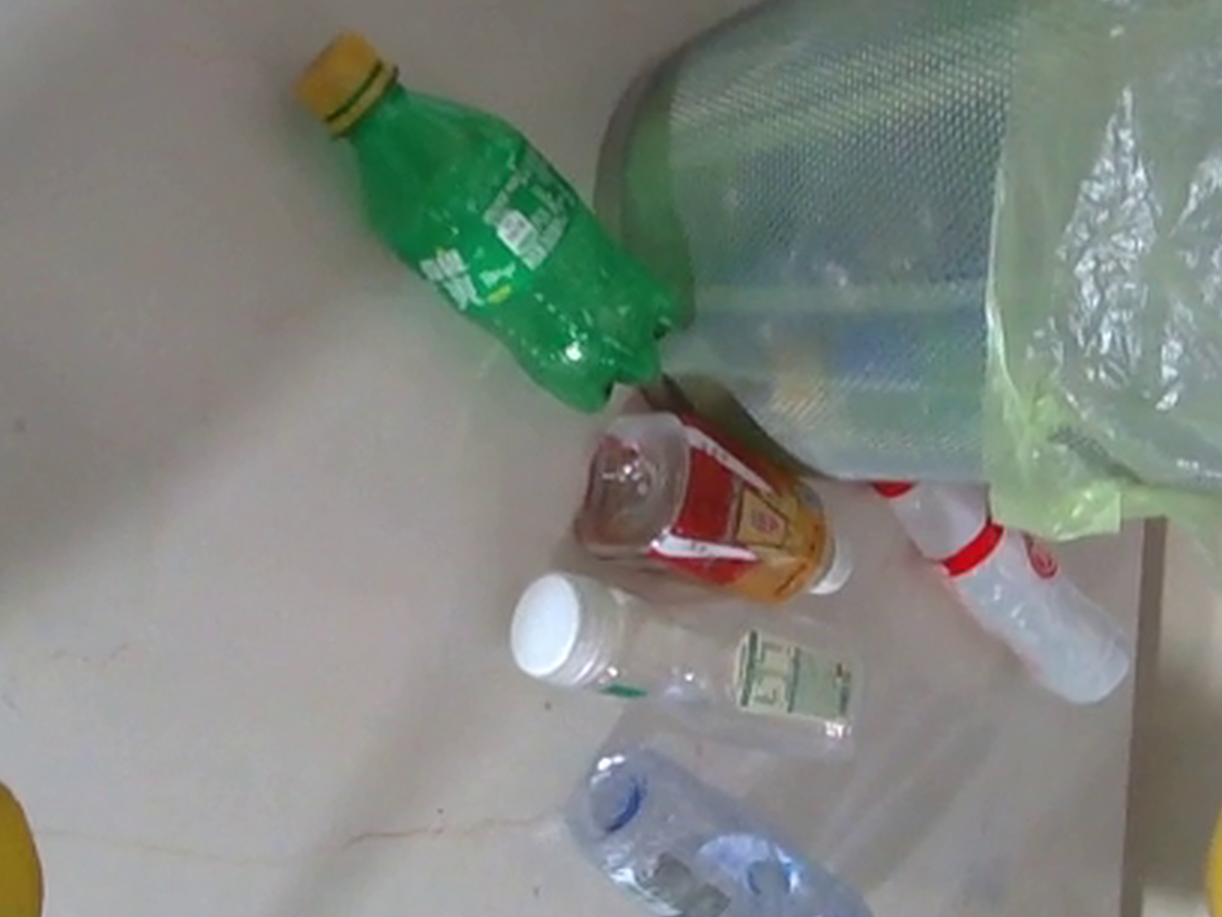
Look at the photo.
**Question:** what length is the green bottle at (495,253)
Measure in inches.
**Answer:** 6.4

**Question:** How wide must the gripper open to fit around the green bottle at (495,253) in inches?
**Answer:** 2.3

**Question:** How far into the scene is the bin at (840,238), counting from the camera in inches?
**Answer:** 16.0

